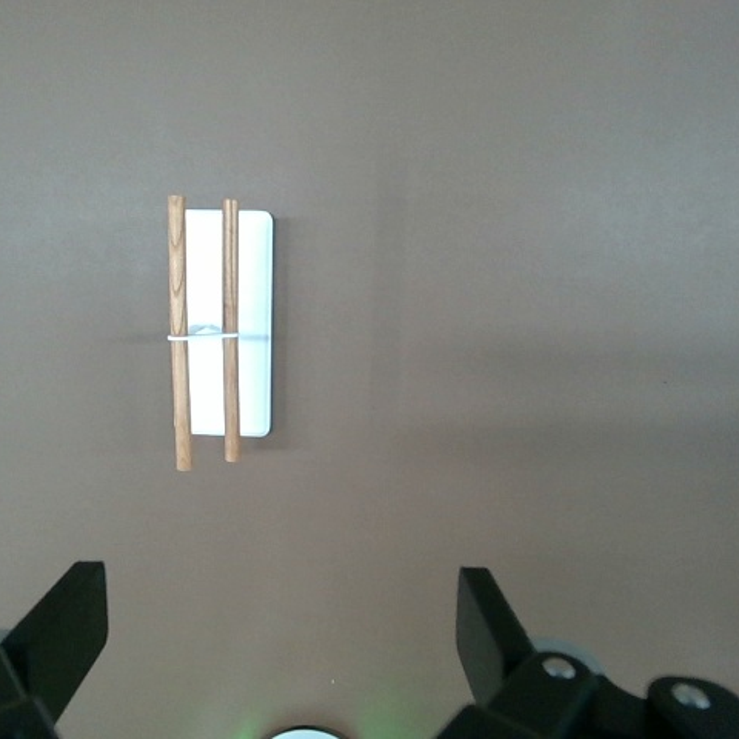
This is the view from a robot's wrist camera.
1. Along the gripper's pointing direction, how far is the fingertip plane from the whole rack seen at (227, 331) (metres)?
0.397
2. Does the whole rack seen at (227, 331) sit on the left-hand side of the gripper in this picture? (Y/N)
Y.
3. In the picture from the camera on the wrist, what's the up/down difference between the whole rack seen at (227, 331) and the gripper's direction line (metres)?
up: 0.069
